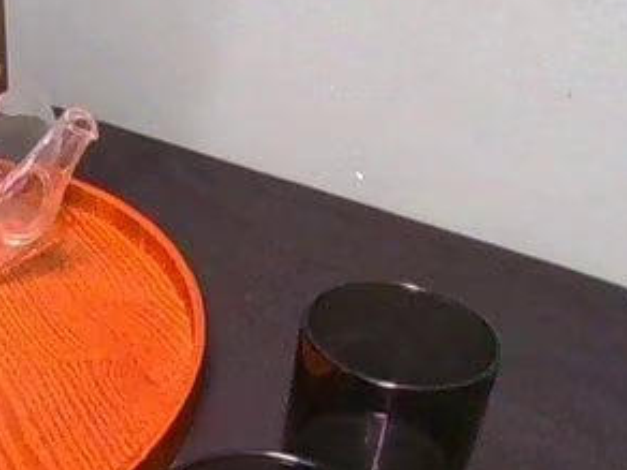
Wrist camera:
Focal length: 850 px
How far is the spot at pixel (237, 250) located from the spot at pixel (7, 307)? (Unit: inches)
approx. 5.0 in
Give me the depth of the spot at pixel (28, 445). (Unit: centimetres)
approx. 28.3 cm
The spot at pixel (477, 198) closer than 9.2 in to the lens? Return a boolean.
false
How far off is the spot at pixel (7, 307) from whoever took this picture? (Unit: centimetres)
approx. 36.0 cm
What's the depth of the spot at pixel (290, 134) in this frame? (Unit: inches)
approx. 21.1 in
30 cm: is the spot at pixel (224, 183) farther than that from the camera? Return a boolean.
true
